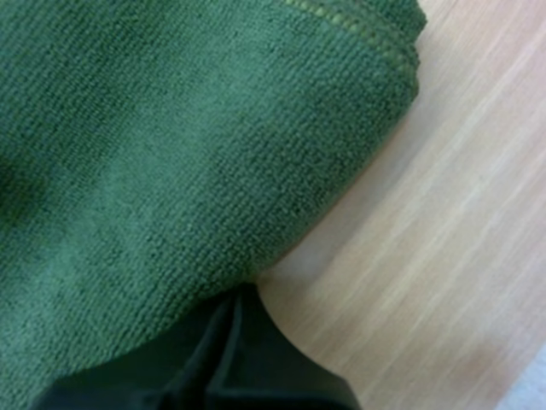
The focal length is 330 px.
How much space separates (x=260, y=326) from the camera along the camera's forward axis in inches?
3.22

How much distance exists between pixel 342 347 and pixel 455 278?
43 mm

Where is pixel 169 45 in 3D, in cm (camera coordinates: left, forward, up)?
(3.6, 11.0, 5.4)

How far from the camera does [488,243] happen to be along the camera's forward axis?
10.2 centimetres

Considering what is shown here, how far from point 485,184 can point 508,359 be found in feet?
0.172

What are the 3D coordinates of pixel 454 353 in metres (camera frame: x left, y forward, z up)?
(-0.055, 0.101, -0.045)

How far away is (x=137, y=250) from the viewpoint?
0.098 m

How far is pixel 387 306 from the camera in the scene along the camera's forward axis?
108 mm

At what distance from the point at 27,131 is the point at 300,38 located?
0.306 ft

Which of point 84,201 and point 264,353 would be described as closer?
point 264,353

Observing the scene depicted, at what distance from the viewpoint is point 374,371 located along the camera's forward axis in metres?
0.107

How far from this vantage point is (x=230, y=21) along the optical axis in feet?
0.342

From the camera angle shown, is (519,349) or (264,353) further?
(519,349)

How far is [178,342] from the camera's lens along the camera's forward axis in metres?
0.071

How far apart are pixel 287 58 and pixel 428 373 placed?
0.105 m

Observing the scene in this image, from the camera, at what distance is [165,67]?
0.362 ft
